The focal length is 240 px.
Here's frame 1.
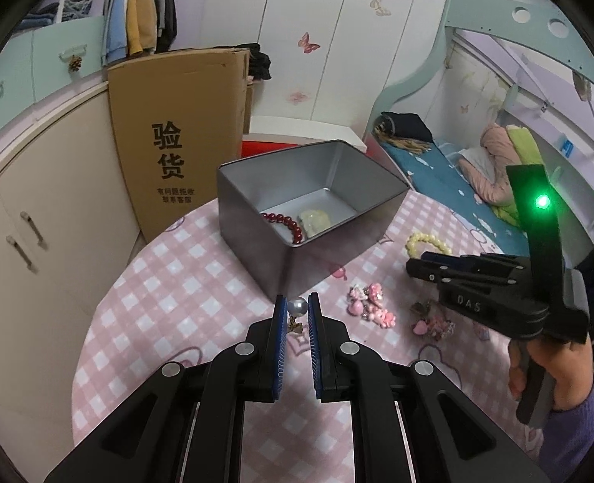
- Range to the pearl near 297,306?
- 12.9 cm.
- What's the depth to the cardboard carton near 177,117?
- 60.4 cm.
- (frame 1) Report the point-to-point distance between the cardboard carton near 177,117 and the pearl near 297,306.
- 73.9 cm.
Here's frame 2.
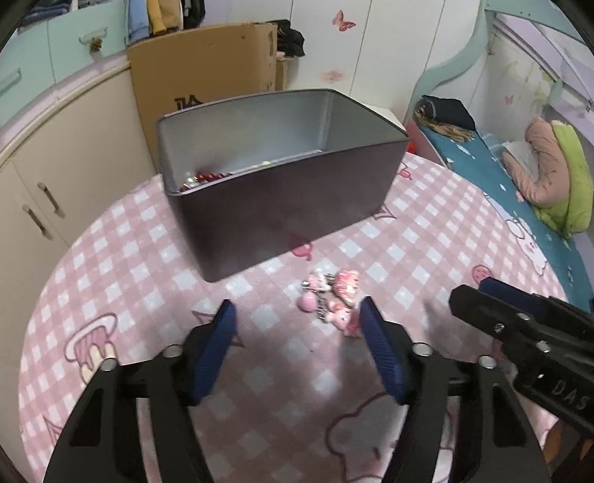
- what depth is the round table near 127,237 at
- 14.8 cm.
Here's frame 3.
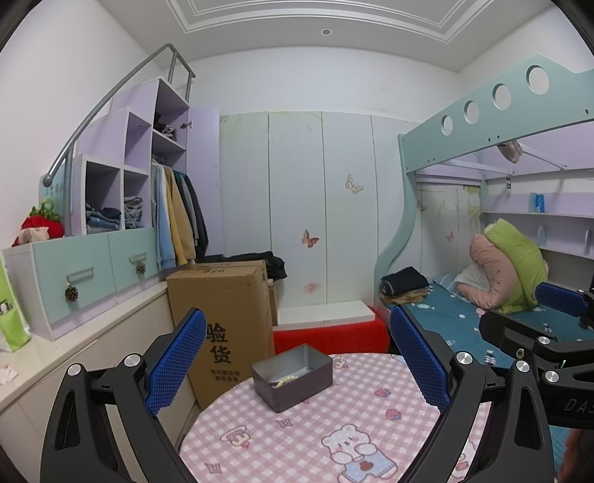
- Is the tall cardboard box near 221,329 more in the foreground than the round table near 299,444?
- Nope.
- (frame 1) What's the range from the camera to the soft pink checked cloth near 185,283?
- 17.2 cm.
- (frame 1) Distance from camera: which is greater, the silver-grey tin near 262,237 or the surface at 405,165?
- The surface at 405,165.
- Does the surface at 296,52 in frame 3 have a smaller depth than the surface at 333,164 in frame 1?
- Nope.
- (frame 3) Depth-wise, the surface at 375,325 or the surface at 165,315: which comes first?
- The surface at 165,315.
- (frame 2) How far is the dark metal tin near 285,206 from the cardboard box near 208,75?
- 68.8 cm.
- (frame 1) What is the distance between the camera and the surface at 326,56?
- 105.7 cm.
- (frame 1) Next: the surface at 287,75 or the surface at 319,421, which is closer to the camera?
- The surface at 319,421.
